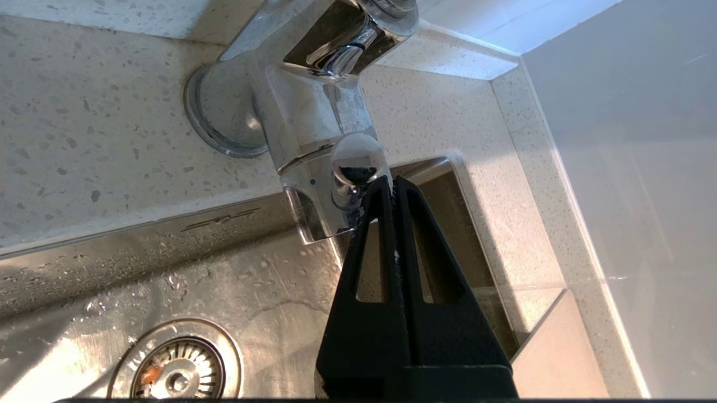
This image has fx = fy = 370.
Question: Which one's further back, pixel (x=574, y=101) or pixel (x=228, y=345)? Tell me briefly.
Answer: I think pixel (x=574, y=101).

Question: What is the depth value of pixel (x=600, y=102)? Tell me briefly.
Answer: Estimated at 498 mm.

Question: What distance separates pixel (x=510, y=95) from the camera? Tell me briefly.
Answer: Maybe 562 mm.

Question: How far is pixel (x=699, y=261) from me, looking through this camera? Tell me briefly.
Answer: Close to 470 mm.

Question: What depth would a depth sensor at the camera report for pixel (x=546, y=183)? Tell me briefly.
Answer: Roughly 552 mm from the viewpoint.

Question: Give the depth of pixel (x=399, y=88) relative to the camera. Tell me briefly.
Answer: Close to 414 mm.

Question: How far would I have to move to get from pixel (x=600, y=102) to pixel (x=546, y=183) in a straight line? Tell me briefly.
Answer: approx 130 mm

